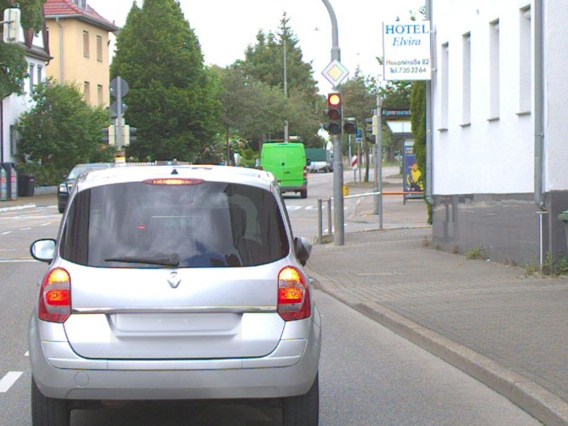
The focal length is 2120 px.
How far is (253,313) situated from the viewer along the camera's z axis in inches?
452

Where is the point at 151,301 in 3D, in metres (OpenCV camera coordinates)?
(-0.71, 0.47, 11.44)

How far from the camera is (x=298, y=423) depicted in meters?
11.9

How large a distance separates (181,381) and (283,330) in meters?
0.61

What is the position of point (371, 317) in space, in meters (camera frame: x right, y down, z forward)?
(0.93, 1.11, 22.77)

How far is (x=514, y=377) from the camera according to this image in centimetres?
1491

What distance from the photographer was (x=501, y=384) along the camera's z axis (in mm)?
15079

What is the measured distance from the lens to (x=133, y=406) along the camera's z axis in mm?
11459

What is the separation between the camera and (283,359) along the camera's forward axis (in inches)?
452

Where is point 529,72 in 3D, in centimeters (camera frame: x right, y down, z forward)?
(342, -195, 2964)

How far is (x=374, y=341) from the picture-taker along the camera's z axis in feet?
64.5

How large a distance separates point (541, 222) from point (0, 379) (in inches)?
558

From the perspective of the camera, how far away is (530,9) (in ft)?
96.6

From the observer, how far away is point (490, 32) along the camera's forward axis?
3251 centimetres
